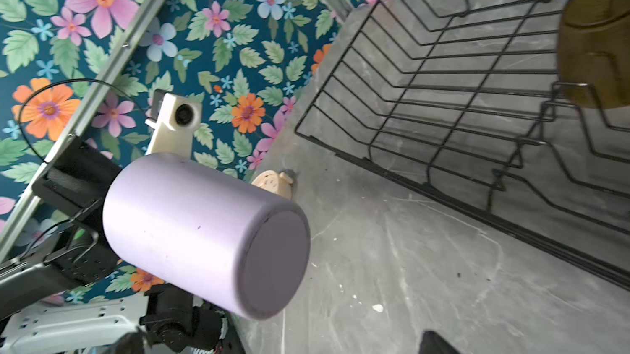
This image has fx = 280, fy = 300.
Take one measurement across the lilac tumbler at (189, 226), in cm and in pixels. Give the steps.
Physical size ≈ 13.9 cm
Edges: (107, 193), (304, 273)
Apparent size = √((304 − 107)² + (273 − 193)²) = 213 px
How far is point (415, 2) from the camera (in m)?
0.569
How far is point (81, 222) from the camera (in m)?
0.318
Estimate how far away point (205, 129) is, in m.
0.755
